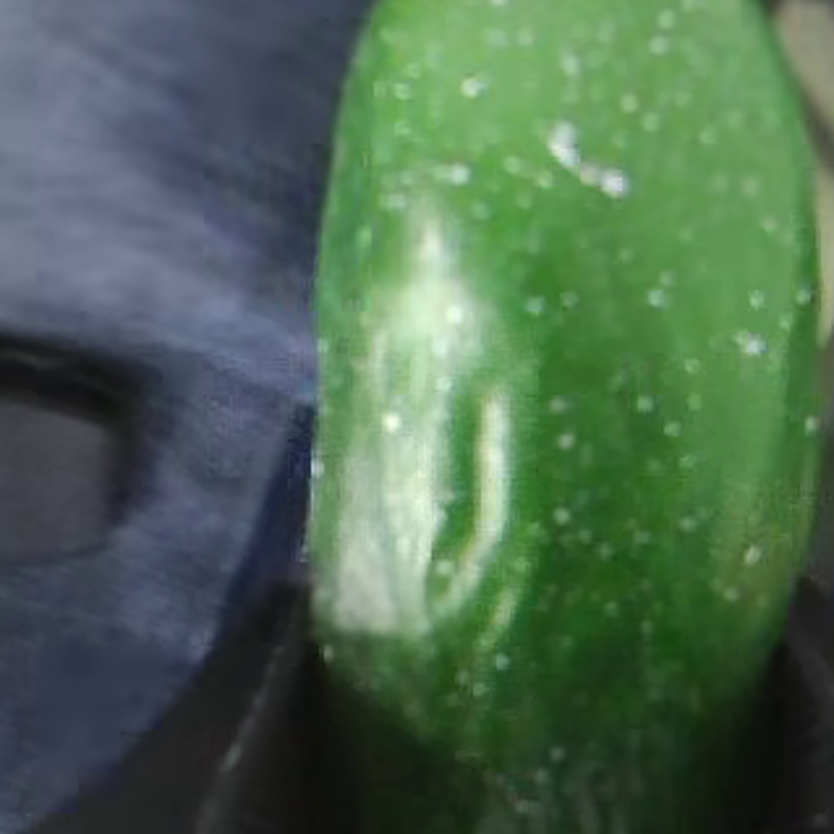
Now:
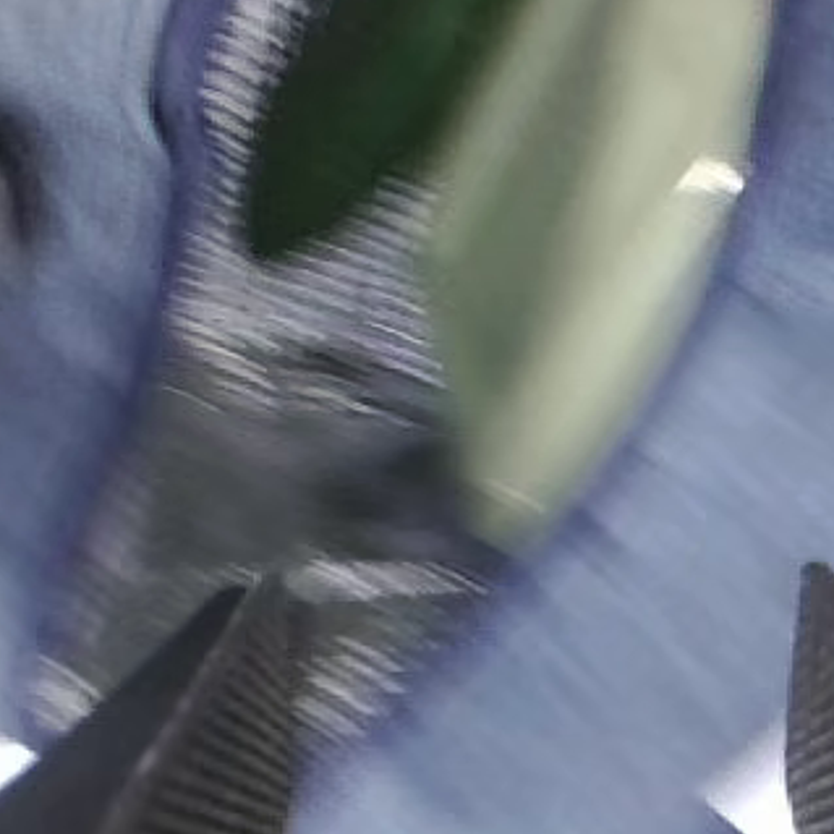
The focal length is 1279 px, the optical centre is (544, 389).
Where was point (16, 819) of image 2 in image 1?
on the gripper
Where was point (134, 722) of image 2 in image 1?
on the gripper
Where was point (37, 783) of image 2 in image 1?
on the gripper
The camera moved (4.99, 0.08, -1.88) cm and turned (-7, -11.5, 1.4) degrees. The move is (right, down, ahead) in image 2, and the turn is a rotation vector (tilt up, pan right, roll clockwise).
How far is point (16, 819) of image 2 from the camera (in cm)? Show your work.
Same point in image 1: it moves with the camera, so can't triangulate
Depth ≈ 7.8 cm
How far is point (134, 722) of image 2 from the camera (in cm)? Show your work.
Same point in image 1: it moves with the camera, so can't triangulate
Depth ≈ 9.0 cm
